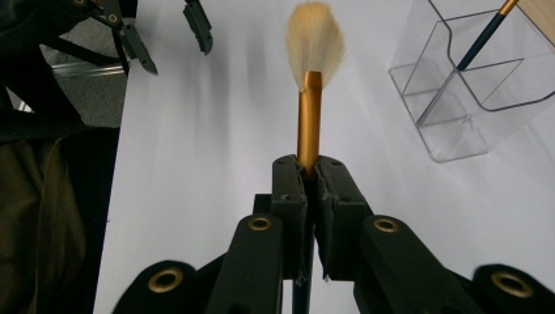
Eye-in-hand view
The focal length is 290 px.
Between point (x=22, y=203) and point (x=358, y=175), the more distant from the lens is point (x=22, y=203).
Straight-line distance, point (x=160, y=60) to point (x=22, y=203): 23.5cm.
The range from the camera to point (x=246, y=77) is 34.0cm.
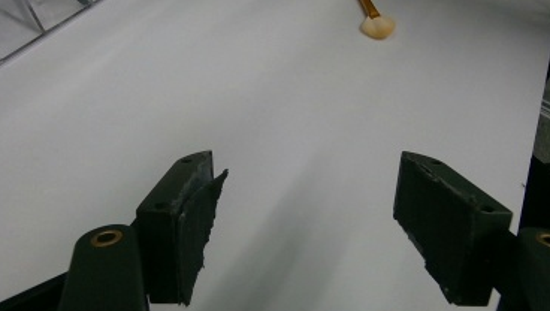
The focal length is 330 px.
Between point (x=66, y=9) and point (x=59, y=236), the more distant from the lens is point (x=66, y=9).
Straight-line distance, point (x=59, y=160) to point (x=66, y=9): 11.9cm.
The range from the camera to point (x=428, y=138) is 21.5cm.
